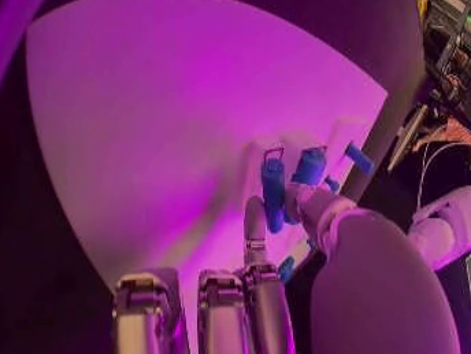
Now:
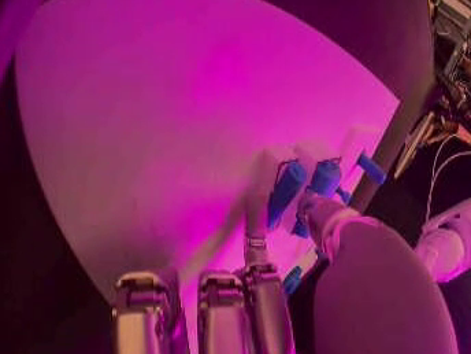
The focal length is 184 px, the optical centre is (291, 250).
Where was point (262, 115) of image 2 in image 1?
[249, 110]
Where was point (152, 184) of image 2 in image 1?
[150, 174]
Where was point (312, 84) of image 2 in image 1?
[297, 79]
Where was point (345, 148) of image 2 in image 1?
[331, 138]
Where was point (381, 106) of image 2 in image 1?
[369, 98]
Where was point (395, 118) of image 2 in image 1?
[383, 110]
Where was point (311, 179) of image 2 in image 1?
[297, 166]
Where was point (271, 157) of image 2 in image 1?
[259, 147]
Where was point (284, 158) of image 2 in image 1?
[268, 147]
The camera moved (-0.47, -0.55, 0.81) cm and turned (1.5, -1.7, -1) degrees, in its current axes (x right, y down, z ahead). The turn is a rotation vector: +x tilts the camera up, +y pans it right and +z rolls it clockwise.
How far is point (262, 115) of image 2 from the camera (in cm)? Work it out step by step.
In image 1: (249, 110)
Lens distortion: too large to triangulate
Depth ≈ 9.0 cm
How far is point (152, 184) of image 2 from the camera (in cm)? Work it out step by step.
In image 1: (150, 174)
Lens distortion: too large to triangulate
Depth ≈ 6.5 cm
